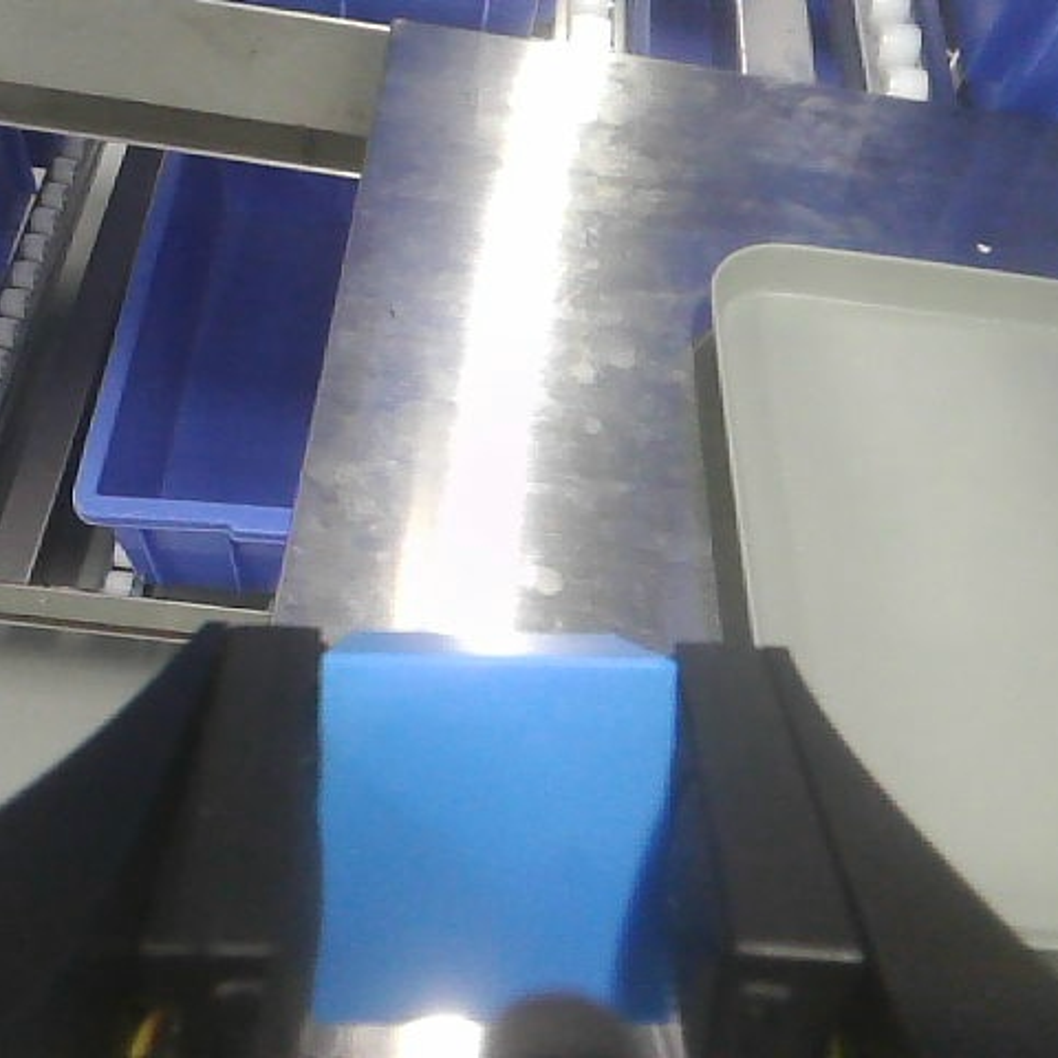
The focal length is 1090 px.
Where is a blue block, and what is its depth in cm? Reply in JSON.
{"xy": [492, 770], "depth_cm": 10.4}
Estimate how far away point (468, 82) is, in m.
0.454
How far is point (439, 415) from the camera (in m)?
0.344
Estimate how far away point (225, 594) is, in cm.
87.4
